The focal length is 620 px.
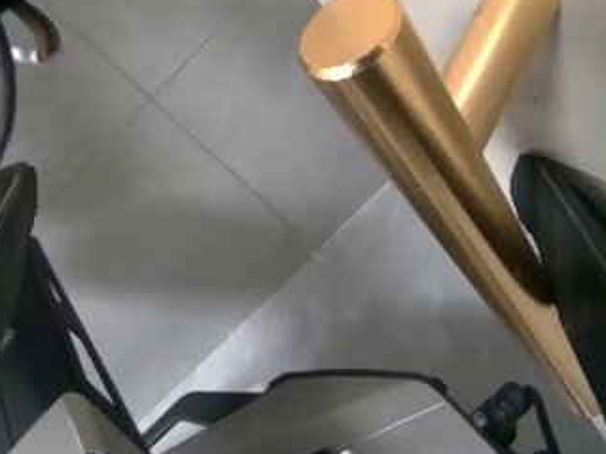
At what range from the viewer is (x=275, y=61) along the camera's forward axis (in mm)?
664

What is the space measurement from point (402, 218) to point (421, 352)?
18.1cm

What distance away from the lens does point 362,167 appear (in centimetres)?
82.6

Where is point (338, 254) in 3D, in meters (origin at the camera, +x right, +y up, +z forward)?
(0.046, -0.038, 0.900)

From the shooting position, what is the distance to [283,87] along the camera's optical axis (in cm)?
69.0

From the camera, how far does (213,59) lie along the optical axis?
2.070 feet

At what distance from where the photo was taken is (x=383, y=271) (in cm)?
85.2

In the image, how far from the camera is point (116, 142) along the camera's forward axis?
648 mm

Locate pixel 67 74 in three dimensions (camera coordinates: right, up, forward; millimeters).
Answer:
(-231, 149, 576)

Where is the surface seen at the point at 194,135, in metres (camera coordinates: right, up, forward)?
(-0.124, 0.103, 0.681)

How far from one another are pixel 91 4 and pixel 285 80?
0.752 ft

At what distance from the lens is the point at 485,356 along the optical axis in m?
0.74

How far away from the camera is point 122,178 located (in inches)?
26.76

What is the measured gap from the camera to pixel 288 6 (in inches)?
24.69

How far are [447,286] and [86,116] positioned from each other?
1.562ft
